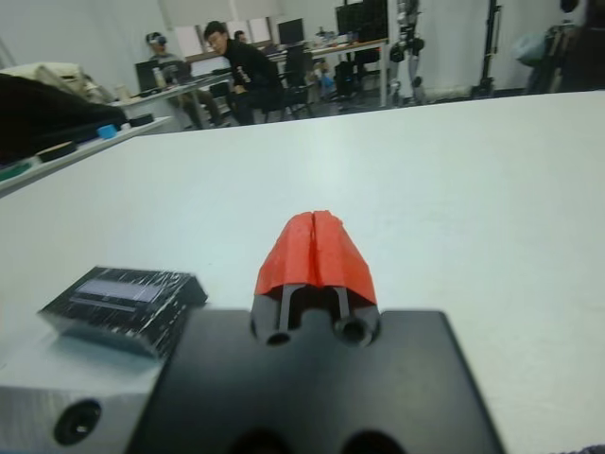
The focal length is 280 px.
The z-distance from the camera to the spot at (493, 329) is 15.4 cm.
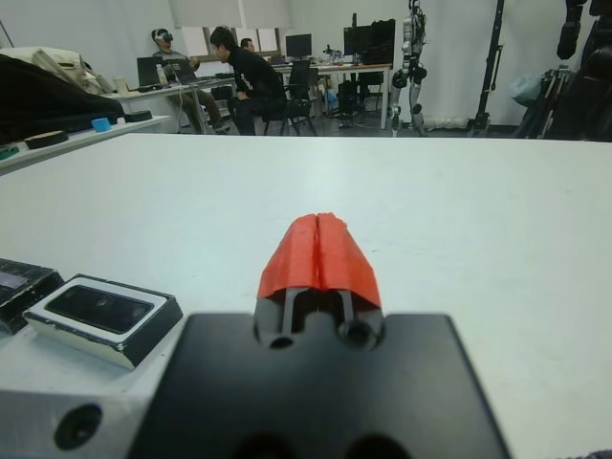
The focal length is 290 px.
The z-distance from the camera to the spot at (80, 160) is 71.0 cm.
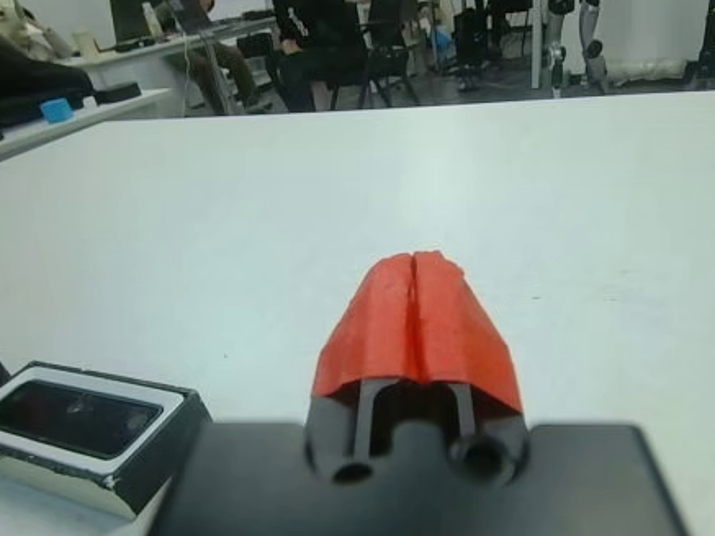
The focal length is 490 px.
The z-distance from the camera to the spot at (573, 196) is 36.5 cm.
